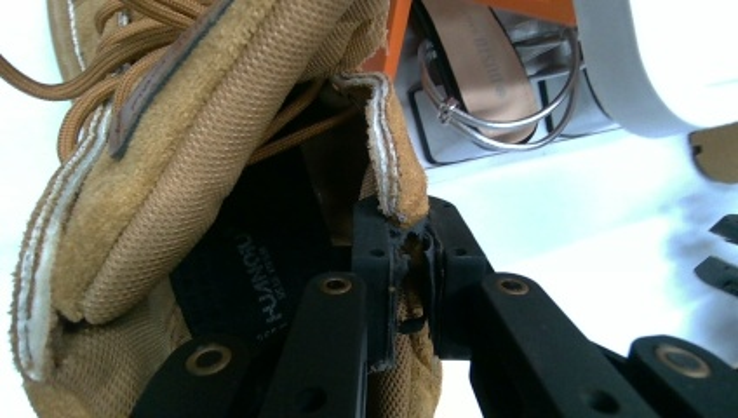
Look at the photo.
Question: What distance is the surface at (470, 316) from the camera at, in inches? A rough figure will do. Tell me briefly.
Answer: The surface at (470, 316) lies at roughly 3 in from the camera.

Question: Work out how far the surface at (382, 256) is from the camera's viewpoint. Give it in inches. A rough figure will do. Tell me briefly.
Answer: The camera sees the surface at (382, 256) at a depth of 3 in.

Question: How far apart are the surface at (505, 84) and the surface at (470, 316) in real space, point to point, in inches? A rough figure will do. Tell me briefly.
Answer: The surface at (505, 84) and the surface at (470, 316) are 6 in apart.

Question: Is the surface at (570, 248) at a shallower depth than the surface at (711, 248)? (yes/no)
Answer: Yes.

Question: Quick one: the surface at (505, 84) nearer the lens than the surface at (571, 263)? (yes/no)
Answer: Yes.

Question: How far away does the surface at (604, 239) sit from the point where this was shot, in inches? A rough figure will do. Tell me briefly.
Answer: The distance between the lens and the surface at (604, 239) is 12 in.

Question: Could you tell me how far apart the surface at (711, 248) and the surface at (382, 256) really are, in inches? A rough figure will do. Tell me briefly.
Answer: The Euclidean distance from the surface at (711, 248) to the surface at (382, 256) measures 17 in.

